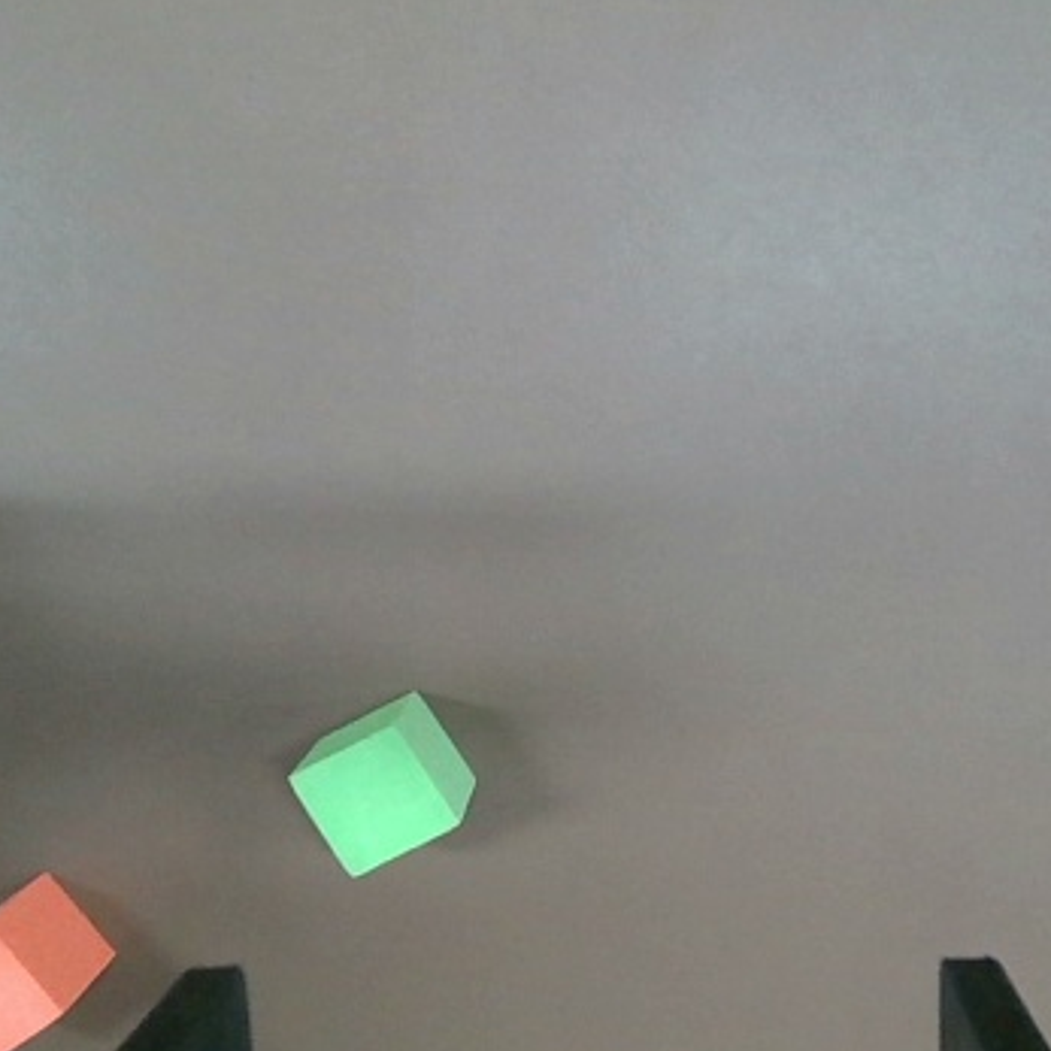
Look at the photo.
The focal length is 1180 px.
### To wedge a folded napkin into the gap between the orange foam cube at 7,982 and the green block at 383,785, which side of the orange foam cube at 7,982 should it go against, from the camera's view: left or right?
right

### Would the NumPy slice img[:, img.shape[1] // 2:] include the orange foam cube at 7,982?
no

### After turning the picture upside down, would the orange foam cube at 7,982 end up nearer the top edge than the green block at 383,785?
yes

